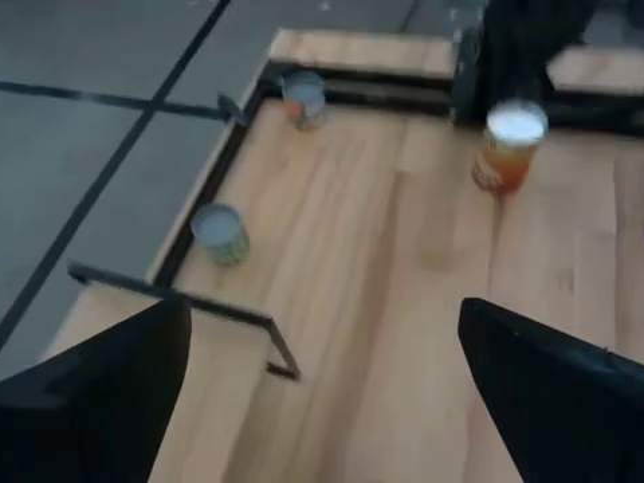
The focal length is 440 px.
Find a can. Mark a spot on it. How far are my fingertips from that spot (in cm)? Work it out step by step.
Where the fingertips would meet: pixel (335, 321), depth ≈ 11.0 cm
Can: pixel (517, 122), depth ≈ 51.3 cm
Ahead = object depth - fingertip depth = 51.3 - 11.0 = 40.3 cm
Right of the fingertips ≈ 25.4 cm
Down from the fingertips ≈ -16.5 cm
Total distance = √(ahead² + right² + down²) = √(40.3² + 25.4² + (-16.5)²) = 50.4 cm
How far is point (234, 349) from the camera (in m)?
0.360
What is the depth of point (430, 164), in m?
0.622
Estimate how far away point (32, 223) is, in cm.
179.9
